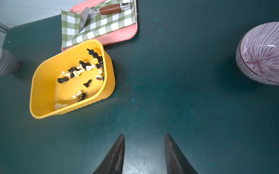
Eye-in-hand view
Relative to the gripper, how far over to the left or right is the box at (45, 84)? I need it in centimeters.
Left 31.3 cm

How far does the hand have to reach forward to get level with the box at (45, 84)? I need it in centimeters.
21.9 cm

